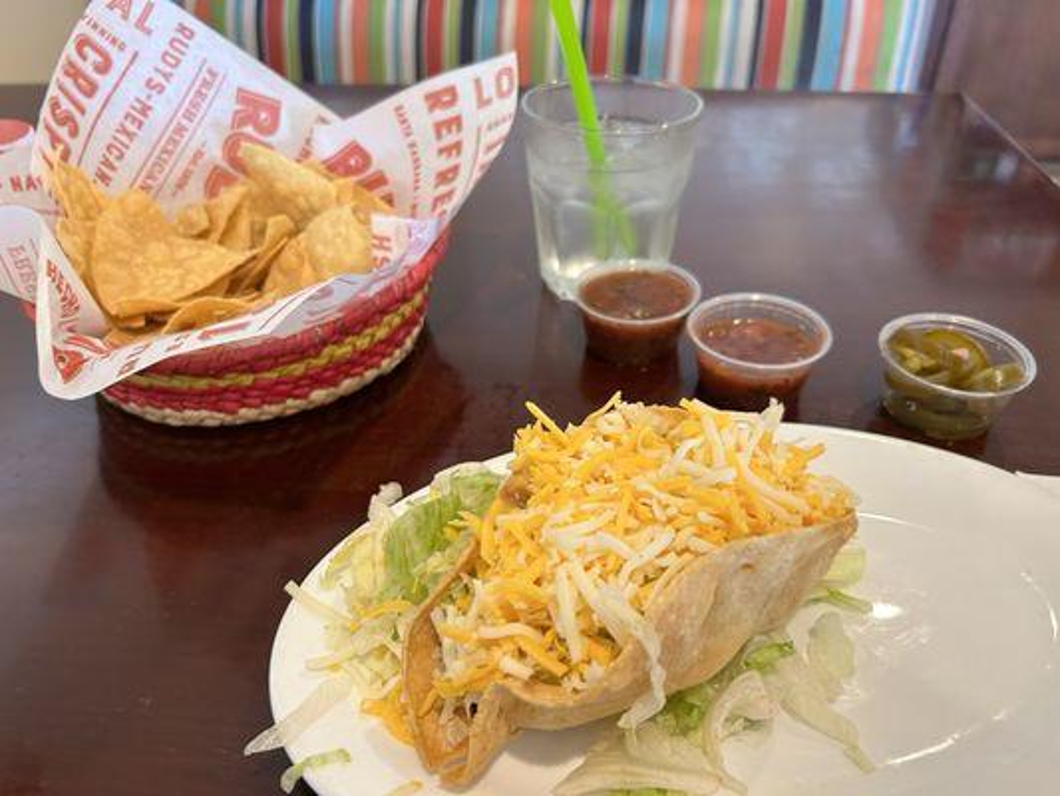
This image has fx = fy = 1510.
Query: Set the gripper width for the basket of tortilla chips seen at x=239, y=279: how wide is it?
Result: 17.6 centimetres
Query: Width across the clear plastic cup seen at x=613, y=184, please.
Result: 9.2 centimetres
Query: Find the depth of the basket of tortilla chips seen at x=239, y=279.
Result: 75.7 centimetres
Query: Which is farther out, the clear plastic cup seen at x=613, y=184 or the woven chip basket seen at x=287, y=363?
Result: the clear plastic cup
